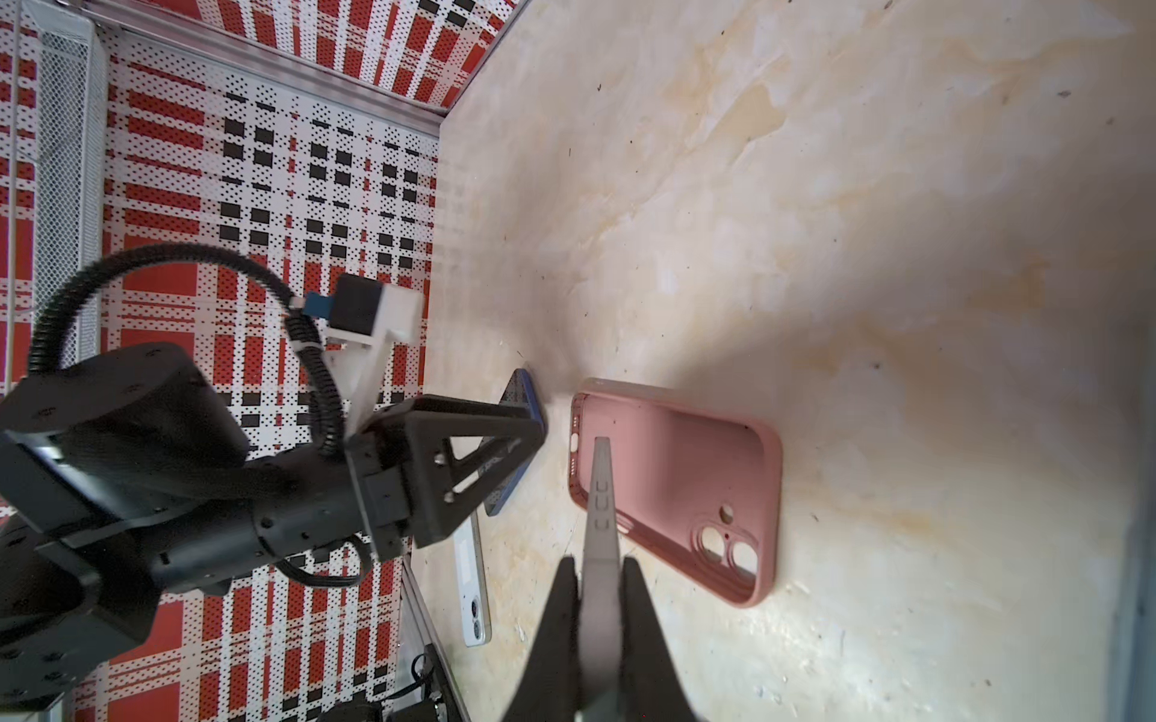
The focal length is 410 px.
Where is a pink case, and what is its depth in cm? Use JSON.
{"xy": [696, 462], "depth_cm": 20.4}
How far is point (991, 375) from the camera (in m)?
0.117
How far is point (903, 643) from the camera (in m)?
0.132
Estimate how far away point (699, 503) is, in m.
0.202
